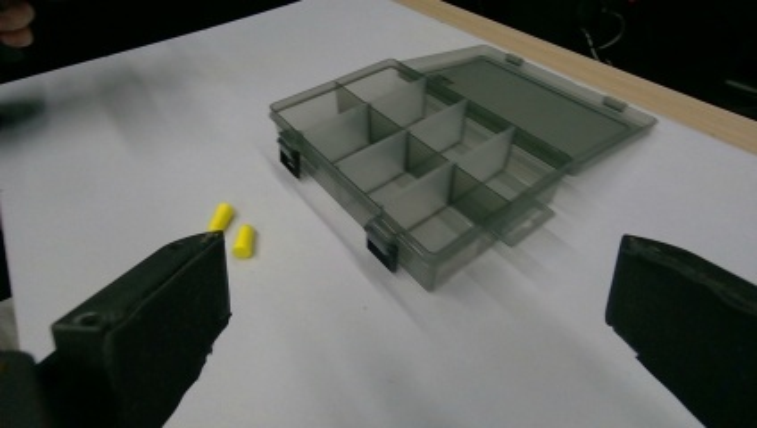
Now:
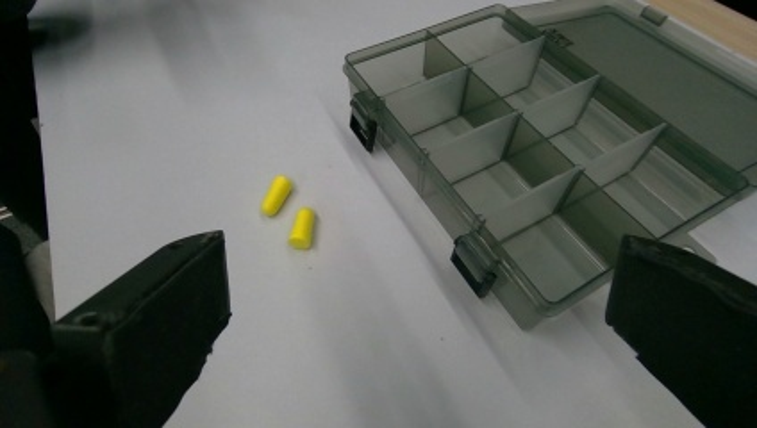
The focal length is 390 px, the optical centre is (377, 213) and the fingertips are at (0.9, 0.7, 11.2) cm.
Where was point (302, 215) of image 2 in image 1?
[242, 231]
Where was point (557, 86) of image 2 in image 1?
[439, 111]
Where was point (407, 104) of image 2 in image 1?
[323, 135]
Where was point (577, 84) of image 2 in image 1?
[451, 107]
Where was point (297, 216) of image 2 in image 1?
[238, 232]
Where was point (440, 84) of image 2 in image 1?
[347, 118]
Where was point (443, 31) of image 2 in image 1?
[349, 81]
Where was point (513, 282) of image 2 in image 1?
[407, 246]
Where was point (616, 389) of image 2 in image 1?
[503, 322]
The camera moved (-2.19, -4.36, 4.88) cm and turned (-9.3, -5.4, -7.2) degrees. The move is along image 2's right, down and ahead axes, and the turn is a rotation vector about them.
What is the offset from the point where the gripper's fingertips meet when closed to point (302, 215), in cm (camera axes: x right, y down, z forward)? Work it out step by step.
In image 1: (242, 231)
Lens distortion: small
Corrected for the turn = (242, 231) rotated by (9.3, 5.4, 7.2) degrees = (284, 153)
Parallax in y = 153 − 215 = -62 px
Pixels from centre = 153 − 213 = -60 px
Depth = (focal length × move down − pixels from centre × move ahead) / parallax = (390 × (-4.36) − (-60) × 4.88) / (-62) = (-1700.4 − (-292.8)) / (-62) = -1407.6 / (-62) = 22.7 cm
Right of the camera = (x − centre x) × depth / focal length = (302 − 377) × 22.7 / 390 = -4.4 cm
Down from the camera = (y − centre y) × depth / focal length = (215 − 213) × 22.7 / 390 = 0.1 cm
From the fingertips = (right, down, depth) − fingertips = (-4.4, 0.1, 22.7) − (0.9, 0.7, 11.2) = (-5.3, -0.6, 11.5) cm
Between the fingers? no
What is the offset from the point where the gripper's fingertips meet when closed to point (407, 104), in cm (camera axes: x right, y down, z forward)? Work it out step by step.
In image 1: (323, 135)
Lens distortion: small
Corrected for the turn = (323, 135) rotated by (9.3, 5.4, 7.2) degrees = (373, 63)
Parallax in y = 63 − 104 = -41 px
Pixels from centre = 63 − 213 = -150 px
Depth = (focal length × move down − pixels from centre × move ahead) / parallax = (390 × (-4.36) − (-150) × 4.88) / (-41) = (-1700.4 − (-732)) / (-41) = -968.4 / (-41) = 23.6 cm
Right of the camera = (x − centre x) × depth / focal length = (407 − 377) × 23.6 / 390 = 1.8 cm
Down from the camera = (y − centre y) × depth / focal length = (104 − 213) × 23.6 / 390 = -6.6 cm
From the fingertips = (right, down, depth) − fingertips = (1.8, -6.6, 23.6) − (0.9, 0.7, 11.2) = (0.9, -7.3, 12.4) cm
Between the fingers? no
